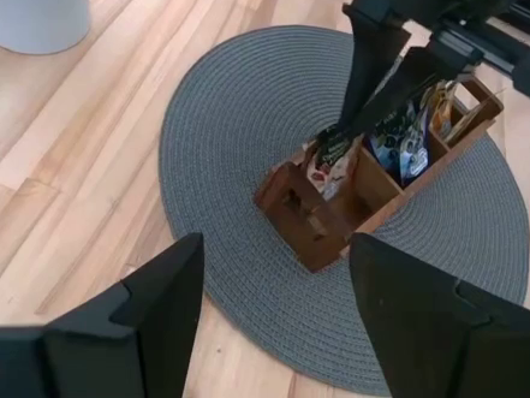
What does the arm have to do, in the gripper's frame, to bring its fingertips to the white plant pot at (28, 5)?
Left: 17.3 centimeters, up: 8.4 centimeters and forward: 22.2 centimeters.
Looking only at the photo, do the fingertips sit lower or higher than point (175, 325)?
Higher.
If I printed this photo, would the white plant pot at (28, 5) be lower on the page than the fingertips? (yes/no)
No.
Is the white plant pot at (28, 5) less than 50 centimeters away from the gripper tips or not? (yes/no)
Yes.
